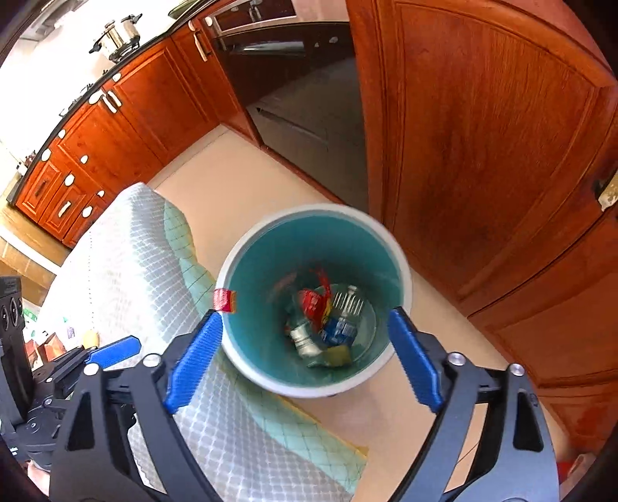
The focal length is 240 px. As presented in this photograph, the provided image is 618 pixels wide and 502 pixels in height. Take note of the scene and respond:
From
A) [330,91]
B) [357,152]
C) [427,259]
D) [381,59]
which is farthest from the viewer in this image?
[427,259]

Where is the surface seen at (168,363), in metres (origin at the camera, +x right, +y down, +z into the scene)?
(-0.048, 0.041, 0.067)

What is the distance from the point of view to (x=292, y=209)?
31.5 centimetres

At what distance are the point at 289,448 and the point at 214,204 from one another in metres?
0.97

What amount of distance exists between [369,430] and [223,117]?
4.835 ft

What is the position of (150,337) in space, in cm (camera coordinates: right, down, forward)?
(-17.7, 10.1, 21.4)

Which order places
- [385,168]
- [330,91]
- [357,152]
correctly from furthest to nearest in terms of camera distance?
1. [357,152]
2. [385,168]
3. [330,91]

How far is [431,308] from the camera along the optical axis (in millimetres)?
575

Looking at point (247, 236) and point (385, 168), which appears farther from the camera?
point (385, 168)

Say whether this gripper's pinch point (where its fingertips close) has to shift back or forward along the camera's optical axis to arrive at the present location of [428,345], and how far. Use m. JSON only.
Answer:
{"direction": "back", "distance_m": 0.053}

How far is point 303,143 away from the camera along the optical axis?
2.059 ft

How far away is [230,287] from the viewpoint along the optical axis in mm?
298

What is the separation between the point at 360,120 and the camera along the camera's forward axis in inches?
14.14

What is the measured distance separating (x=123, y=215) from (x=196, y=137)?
1056mm

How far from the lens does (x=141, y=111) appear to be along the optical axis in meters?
0.84

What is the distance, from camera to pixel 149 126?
934mm

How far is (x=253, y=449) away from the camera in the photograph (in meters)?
0.19

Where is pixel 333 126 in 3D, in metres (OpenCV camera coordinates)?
(0.057, -0.252, 0.440)

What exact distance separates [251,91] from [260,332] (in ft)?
2.21

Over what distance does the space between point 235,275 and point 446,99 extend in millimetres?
350

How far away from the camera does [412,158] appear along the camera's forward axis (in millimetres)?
329

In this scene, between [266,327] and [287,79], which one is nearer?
[266,327]

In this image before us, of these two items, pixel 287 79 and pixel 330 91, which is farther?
pixel 287 79

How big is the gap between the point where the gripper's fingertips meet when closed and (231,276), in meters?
0.20

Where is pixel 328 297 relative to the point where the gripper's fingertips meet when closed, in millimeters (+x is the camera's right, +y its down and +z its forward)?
(39, 49, 283)

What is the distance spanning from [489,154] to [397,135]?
154mm

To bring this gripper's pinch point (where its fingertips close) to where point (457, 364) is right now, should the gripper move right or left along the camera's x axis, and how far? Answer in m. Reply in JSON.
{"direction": "right", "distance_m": 0.051}
